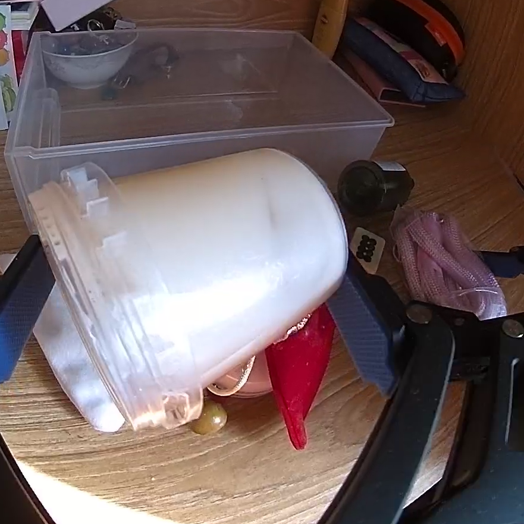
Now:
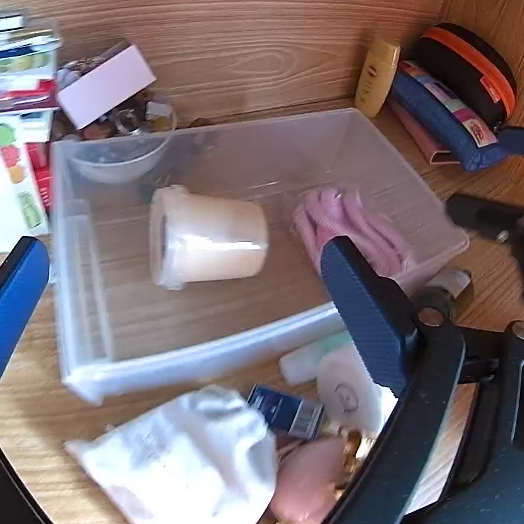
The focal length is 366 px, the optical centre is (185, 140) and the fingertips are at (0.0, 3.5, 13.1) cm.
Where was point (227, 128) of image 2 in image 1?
[182, 37]
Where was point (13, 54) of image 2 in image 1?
out of view
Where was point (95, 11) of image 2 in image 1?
out of view
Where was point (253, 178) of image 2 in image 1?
[205, 88]
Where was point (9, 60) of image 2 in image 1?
out of view
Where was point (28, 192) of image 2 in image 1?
[9, 75]
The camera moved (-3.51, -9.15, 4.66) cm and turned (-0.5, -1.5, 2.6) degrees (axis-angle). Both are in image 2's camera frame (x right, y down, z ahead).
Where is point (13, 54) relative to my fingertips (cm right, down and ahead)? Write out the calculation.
In image 1: out of view, so can't triangulate
Estimated depth ≈ 21.6 cm
Right of the camera ≈ -11.3 cm
Down from the camera ≈ -5.7 cm
From the fingertips = (right, down, depth) - fingertips = (-11.3, -5.7, 21.6) - (0.0, 3.5, 13.1) = (-11.3, -9.2, 8.5) cm
Between the fingers? no
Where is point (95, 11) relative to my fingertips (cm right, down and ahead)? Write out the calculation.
In image 1: out of view, so can't triangulate
Estimated depth ≈ 30.1 cm
Right of the camera ≈ -7.9 cm
Down from the camera ≈ -11.4 cm
From the fingertips = (right, down, depth) - fingertips = (-7.9, -11.4, 30.1) - (0.0, 3.5, 13.1) = (-7.9, -14.9, 17.0) cm
Between the fingers? no
